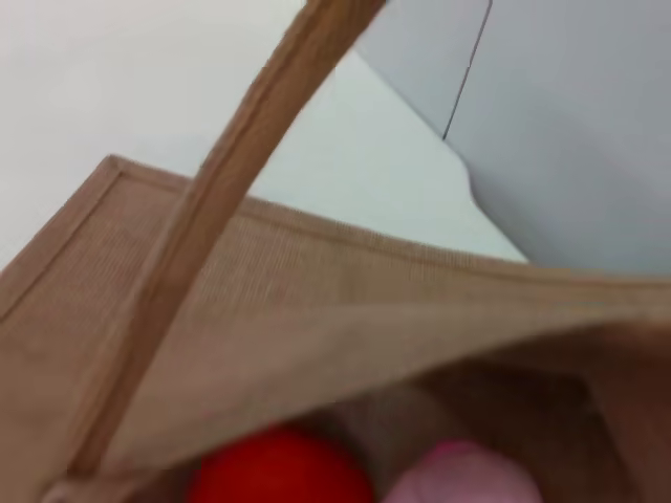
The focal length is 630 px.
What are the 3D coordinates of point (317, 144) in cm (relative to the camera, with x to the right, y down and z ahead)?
(-2.1, -9.0, 52.2)

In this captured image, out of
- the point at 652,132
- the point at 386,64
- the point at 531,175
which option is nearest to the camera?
the point at 652,132

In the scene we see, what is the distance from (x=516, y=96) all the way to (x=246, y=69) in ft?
0.801

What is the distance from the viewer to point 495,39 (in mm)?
478

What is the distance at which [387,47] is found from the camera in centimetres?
59.2

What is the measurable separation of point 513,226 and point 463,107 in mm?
108

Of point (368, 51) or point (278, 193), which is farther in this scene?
point (368, 51)

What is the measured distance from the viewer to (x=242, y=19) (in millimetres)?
636

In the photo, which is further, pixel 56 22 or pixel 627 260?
pixel 56 22

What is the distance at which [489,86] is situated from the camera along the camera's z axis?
1.638 feet

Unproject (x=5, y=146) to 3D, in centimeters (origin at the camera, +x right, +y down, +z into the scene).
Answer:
(-24.6, -7.8, 46.8)

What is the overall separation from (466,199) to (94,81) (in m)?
0.322

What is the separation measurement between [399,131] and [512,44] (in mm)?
122

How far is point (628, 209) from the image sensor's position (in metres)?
0.427

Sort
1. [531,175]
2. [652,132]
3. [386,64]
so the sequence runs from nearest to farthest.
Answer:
[652,132] < [531,175] < [386,64]

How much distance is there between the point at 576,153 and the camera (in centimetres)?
45.1

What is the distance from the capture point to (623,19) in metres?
0.386

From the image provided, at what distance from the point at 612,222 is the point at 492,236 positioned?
0.084 m

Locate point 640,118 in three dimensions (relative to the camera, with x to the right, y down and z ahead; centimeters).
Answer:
(18.6, -8.4, 40.0)

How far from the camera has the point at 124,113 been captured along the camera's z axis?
0.512m

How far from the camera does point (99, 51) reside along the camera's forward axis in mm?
563

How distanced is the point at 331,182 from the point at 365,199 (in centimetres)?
3.0

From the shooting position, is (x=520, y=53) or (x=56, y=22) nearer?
(x=520, y=53)
